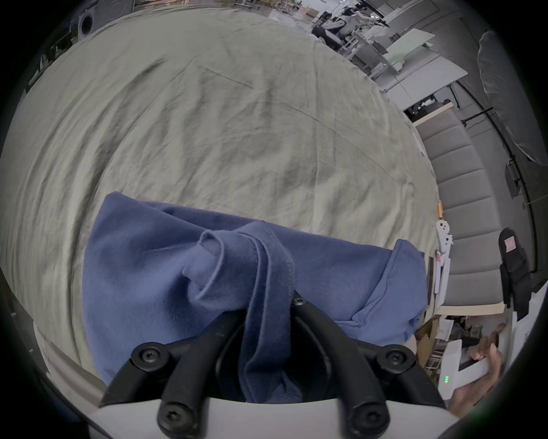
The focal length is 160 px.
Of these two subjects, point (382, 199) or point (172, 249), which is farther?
point (382, 199)

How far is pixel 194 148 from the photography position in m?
0.124

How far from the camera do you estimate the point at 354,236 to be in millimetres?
186

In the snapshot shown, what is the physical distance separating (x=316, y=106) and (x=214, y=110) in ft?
0.536

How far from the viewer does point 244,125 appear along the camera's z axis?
0.488 ft

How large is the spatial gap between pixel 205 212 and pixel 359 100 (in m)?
0.467

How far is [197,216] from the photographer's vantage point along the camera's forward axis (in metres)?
0.113

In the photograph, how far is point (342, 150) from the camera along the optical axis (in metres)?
0.212

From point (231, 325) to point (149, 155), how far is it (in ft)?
0.468

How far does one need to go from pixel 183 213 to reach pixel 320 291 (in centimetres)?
13.4

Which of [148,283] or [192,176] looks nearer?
[148,283]

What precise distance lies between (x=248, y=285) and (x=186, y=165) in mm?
108

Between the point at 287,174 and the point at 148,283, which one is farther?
the point at 287,174

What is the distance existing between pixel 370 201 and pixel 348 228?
75 millimetres

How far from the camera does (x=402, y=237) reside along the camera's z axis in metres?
0.251

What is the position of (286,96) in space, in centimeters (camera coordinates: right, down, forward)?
(1.7, -17.6, 18.8)

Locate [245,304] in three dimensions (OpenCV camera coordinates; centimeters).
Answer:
(-1.6, 4.5, 8.0)

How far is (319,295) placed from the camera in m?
0.136

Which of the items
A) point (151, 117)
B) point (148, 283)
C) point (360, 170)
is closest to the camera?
point (148, 283)

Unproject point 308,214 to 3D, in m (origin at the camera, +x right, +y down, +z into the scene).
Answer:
(0.034, -0.006, 0.160)

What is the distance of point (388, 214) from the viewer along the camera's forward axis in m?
0.239

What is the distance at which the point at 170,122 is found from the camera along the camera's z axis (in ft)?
0.382

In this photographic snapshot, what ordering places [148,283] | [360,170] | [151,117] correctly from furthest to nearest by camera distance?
[360,170] → [151,117] → [148,283]
